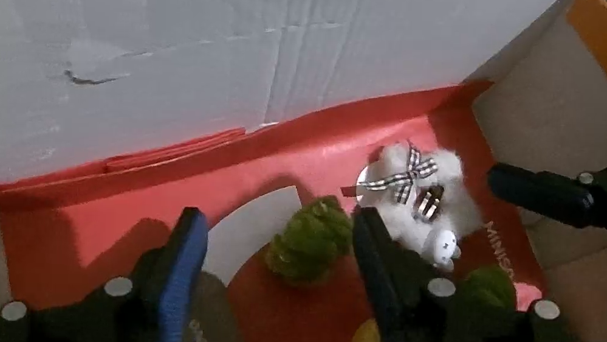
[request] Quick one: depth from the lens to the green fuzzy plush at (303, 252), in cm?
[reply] 13.2
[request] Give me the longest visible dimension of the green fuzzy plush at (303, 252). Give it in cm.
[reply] 3.5
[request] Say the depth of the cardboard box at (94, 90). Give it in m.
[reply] 0.099
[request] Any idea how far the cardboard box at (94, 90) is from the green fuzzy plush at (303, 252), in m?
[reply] 0.091
